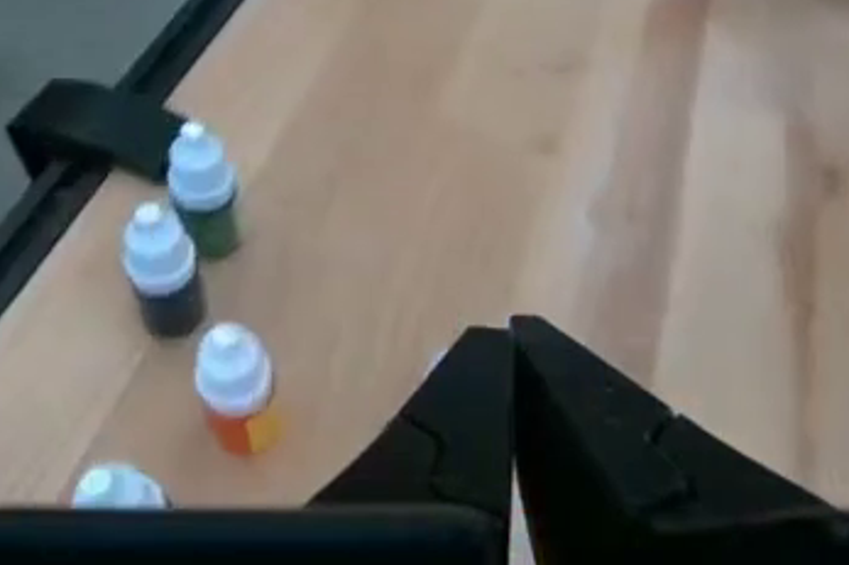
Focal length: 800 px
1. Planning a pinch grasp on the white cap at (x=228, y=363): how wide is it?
17 mm.
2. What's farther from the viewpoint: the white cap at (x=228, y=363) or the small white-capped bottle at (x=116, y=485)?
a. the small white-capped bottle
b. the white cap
b. the white cap
